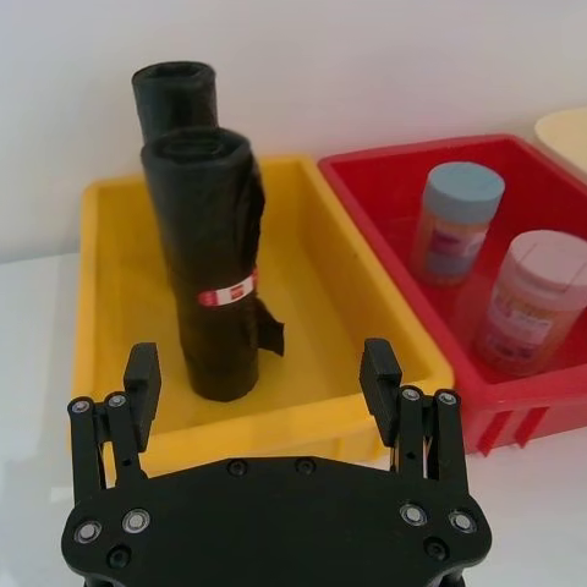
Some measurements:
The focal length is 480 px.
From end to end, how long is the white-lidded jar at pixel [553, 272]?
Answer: 0.091 m
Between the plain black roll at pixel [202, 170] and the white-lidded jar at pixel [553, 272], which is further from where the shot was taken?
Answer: The white-lidded jar
